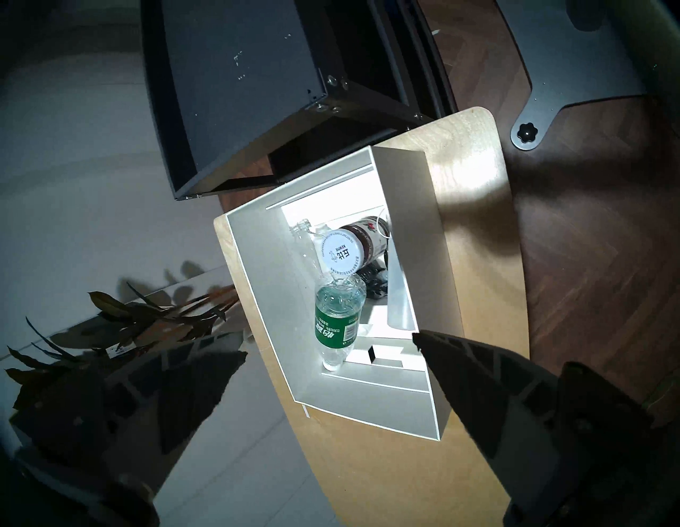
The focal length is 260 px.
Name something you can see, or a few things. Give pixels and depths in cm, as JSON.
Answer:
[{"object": "bottle", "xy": [336, 323], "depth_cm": 31.3}, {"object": "box", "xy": [411, 205], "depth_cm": 24.0}]

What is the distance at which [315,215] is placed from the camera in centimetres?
36.7

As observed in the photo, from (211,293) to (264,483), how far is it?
1484 millimetres

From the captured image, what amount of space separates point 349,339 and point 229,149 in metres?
0.287

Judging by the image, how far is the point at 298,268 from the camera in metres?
0.393

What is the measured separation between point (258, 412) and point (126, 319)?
1116mm

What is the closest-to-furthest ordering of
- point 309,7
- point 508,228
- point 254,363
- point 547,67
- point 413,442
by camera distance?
point 309,7 → point 508,228 → point 413,442 → point 547,67 → point 254,363

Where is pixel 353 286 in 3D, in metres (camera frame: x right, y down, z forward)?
(0.020, 0.030, 0.311)

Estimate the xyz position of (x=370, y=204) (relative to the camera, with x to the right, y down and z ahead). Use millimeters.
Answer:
(43, -72, 322)

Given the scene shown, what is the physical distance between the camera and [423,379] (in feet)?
1.086

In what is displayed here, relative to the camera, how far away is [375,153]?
19.6cm

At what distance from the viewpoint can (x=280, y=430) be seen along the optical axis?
6.092ft

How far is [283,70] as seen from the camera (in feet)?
0.953

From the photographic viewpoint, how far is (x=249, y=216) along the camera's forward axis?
1.130ft

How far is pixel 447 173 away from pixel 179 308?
141.4 centimetres

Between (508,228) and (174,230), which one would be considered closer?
(508,228)

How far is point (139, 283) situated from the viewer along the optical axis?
142.3cm

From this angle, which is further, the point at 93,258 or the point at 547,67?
the point at 93,258
